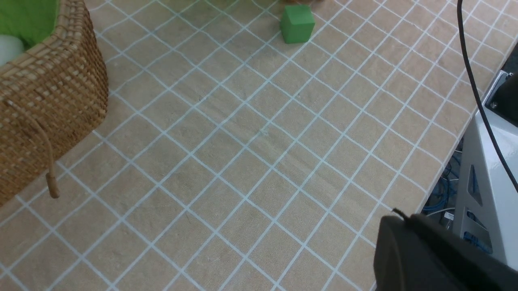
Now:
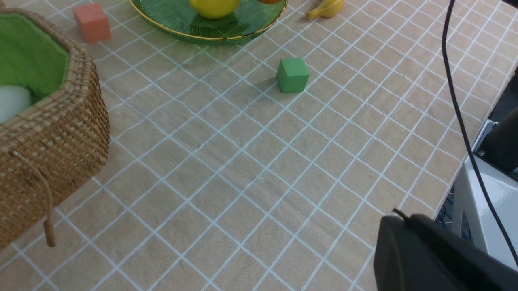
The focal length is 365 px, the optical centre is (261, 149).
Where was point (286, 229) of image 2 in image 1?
[291, 182]
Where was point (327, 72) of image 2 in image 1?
[334, 21]
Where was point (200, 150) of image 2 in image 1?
[202, 103]
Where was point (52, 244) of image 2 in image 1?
[56, 195]
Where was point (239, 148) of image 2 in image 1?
[242, 101]
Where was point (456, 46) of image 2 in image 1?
out of view
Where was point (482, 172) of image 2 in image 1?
[493, 125]
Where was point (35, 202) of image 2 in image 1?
[36, 155]
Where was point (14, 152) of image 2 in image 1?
[9, 102]
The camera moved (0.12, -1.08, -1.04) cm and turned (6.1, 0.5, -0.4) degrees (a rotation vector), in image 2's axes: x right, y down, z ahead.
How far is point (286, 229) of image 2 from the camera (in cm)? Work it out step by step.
Same point in image 1: (291, 182)
Lens distortion: small
Corrected for the turn = (291, 182) rotated by (-6.1, -0.5, 0.4) degrees = (288, 222)
Shift in y = 222 - 229 = -7 px, too small to triangulate
Depth: about 42.7 cm
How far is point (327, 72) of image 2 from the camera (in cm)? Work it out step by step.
Same point in image 1: (334, 21)
Lens distortion: small
Corrected for the turn = (334, 21) rotated by (-6.1, -0.5, 0.4) degrees = (329, 64)
Shift in y = 64 - 72 = -8 px, too small to triangulate
Depth: about 60.3 cm
